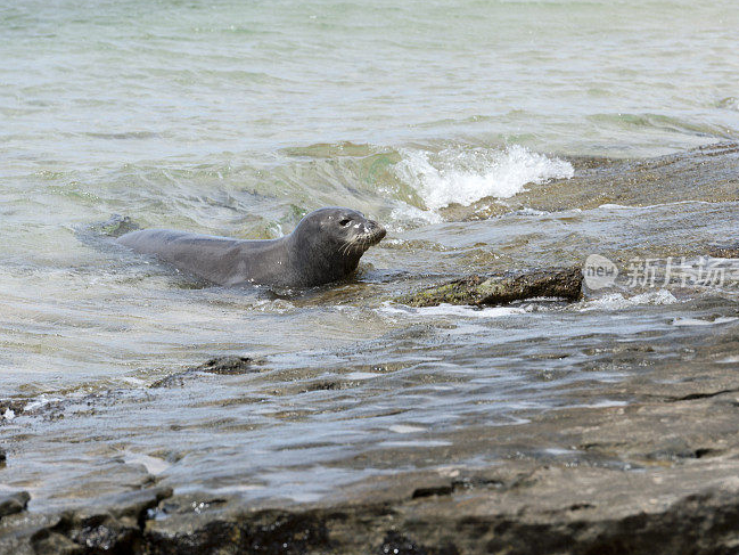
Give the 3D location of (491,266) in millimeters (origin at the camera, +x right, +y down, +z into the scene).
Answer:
(891, -83, 15261)

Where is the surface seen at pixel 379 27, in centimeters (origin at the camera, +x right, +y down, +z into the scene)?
(24, -578, 4836)

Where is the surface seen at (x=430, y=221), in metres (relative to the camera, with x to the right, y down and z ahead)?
(0.65, -0.59, 21.99)

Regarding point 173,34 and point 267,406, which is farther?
point 173,34

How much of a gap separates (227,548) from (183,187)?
63.5 ft

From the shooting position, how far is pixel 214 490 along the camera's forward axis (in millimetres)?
5078

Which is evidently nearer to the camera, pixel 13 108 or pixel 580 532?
pixel 580 532

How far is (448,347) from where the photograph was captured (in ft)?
29.7

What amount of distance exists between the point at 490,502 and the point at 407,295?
8.72 m

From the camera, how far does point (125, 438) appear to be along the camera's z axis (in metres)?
6.81

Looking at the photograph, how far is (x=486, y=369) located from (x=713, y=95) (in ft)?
93.8

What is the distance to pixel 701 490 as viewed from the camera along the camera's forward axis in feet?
15.1

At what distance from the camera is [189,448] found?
6.20 metres

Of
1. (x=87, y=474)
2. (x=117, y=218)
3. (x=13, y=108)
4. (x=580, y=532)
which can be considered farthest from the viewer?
(x=13, y=108)

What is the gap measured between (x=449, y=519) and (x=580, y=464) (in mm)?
584

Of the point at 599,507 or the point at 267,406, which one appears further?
the point at 267,406

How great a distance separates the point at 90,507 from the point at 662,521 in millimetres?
1399

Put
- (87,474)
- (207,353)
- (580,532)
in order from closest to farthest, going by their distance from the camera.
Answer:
(580,532)
(87,474)
(207,353)

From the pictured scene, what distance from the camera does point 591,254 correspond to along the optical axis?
47.7ft

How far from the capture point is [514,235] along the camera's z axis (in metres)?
17.2

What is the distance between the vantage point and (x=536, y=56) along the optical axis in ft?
142

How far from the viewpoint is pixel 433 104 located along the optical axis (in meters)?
33.4

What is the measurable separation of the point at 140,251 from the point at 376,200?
615 centimetres
